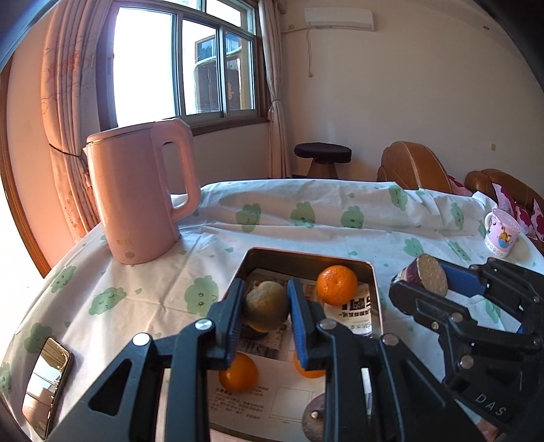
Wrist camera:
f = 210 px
Camera-to-brownish round fruit @ (266, 309) range? Report lengths in millimeters. Reply in plain English.
Answer: The brownish round fruit @ (266, 309) is at a depth of 99 mm.
distance camera the open tablecloth @ (306, 231)
Report lengths in millimeters. Reply in plain English.
Answer: The open tablecloth @ (306, 231) sits 339 mm from the camera.
What's the length of the vector from the brownish round fruit @ (266, 309) to the surface at (243, 265)? Report lengths in millimeters. Reply in plain English.
Answer: As the crow flies, the brownish round fruit @ (266, 309) to the surface at (243, 265) is 134 mm.
Is the separation between the tin @ (373, 289) and the camera under 500 mm? Reply YES or NO.
Answer: YES.
What's the range from the camera to the surface at (221, 343)? Report lengths in millimeters. Reply in plain English.
Answer: Looking through the camera, the surface at (221, 343) is about 71 mm away.
Taking 700 mm as the threshold, is the surface at (396, 224) beyond it from the camera? Reply YES or NO.
Answer: NO.
Determine the distance from the surface at (409, 244) to the tin @ (373, 289). Report lengths in millimeters. Reply in plain English.
Answer: The Euclidean distance from the surface at (409, 244) to the tin @ (373, 289) measures 181 mm.
Depth of the surface at (282, 364) from the viewer? Report lengths in millimeters. Reply in plain English.
Answer: The camera is separated from the surface at (282, 364) by 166 mm.
